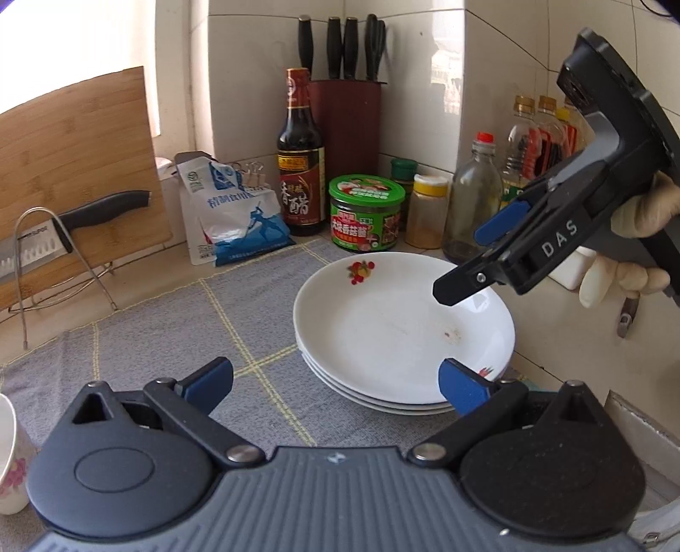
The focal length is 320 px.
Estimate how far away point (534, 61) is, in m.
0.427
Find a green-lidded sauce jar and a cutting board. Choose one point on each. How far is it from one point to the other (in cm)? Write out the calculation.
Green-lidded sauce jar: pixel (364, 204), depth ≈ 37.6 cm
Cutting board: pixel (79, 163), depth ≈ 26.4 cm
Offset across the image ≈ 34.6 cm
Depth offset = 37.6 − 26.4 = 11.2 cm
Straight-line distance = √(offset across the image² + depth offset²) = √(34.6² + 11.2²) = 36.4 cm
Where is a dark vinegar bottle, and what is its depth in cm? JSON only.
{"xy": [301, 146], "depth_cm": 39.3}
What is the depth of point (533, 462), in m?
0.049
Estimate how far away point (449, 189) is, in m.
0.408
